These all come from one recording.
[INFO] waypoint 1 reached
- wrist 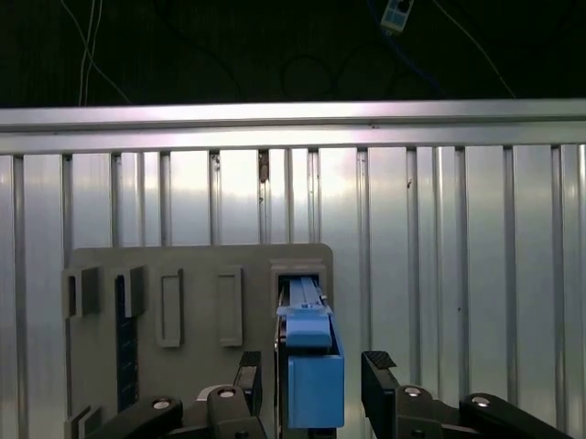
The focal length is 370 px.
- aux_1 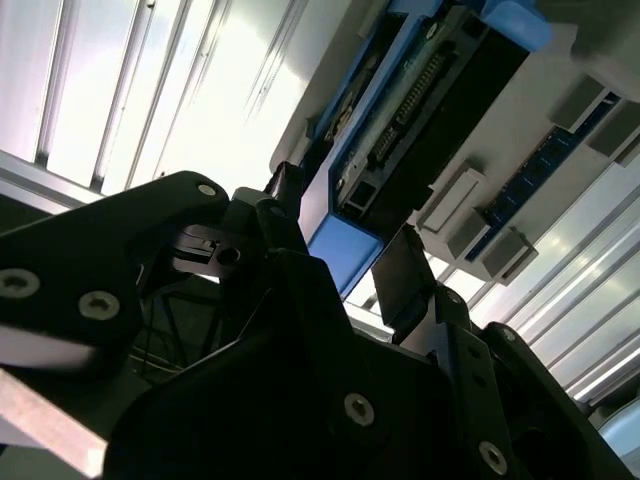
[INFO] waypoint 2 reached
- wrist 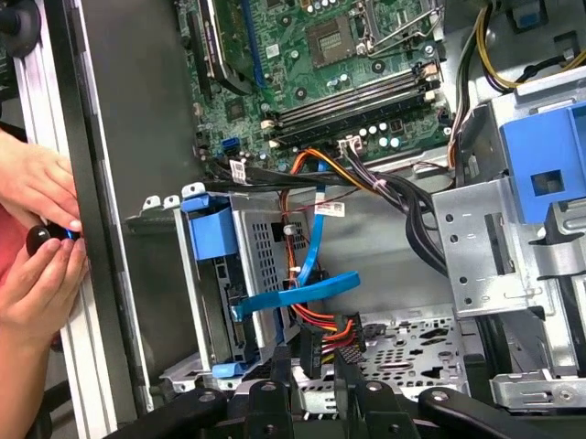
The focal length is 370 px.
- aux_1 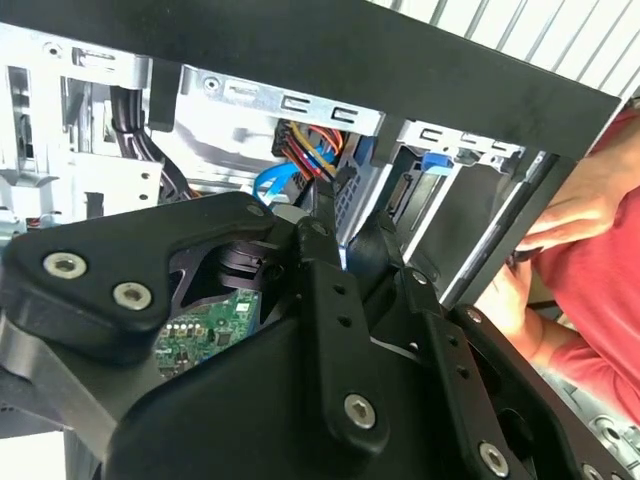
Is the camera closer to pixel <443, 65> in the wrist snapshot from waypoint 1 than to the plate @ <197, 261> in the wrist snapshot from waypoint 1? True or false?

False

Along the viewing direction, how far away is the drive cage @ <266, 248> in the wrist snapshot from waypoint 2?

266 mm

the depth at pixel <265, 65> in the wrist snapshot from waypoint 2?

366 mm

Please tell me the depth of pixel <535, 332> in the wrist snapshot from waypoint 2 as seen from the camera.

175 mm

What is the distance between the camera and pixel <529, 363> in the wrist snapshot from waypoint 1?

295 mm

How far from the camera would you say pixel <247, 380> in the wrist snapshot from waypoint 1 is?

124 mm

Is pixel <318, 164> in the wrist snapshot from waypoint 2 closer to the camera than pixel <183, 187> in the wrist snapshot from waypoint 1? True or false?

False

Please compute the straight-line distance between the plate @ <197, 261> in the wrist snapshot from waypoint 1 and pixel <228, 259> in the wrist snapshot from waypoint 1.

24 mm

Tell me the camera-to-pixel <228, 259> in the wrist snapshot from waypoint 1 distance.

283 mm

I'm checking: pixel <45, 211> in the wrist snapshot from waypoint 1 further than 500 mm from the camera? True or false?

False

